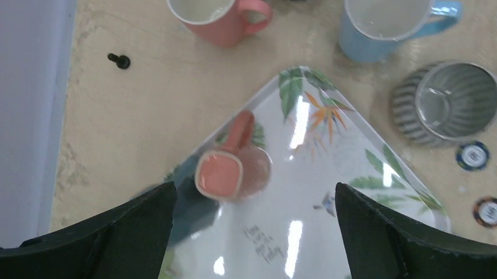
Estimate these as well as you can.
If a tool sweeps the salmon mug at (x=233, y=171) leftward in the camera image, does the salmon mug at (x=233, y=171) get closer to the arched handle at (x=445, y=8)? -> no
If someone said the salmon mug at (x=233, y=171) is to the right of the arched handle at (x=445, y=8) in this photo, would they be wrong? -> yes
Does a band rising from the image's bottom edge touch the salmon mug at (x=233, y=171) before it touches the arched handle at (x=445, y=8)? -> yes
